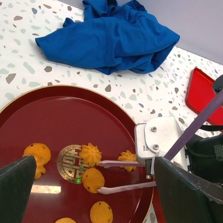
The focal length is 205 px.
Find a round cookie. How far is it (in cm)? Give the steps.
Pixel: (93, 180)
Endpoints: (84, 172), (100, 187)
Size in the image = √((100 - 84)² + (187 - 172)²) = 22 px
Real size ≈ 3.8 cm
Distance from the camera = focal length · real size / size in the image = 205 · 3.8 / 22 = 35.4 cm
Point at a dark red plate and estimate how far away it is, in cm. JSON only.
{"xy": [12, 120], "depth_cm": 34.7}
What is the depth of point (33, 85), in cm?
39.8
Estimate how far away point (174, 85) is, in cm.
59.7
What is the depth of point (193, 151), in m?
0.25
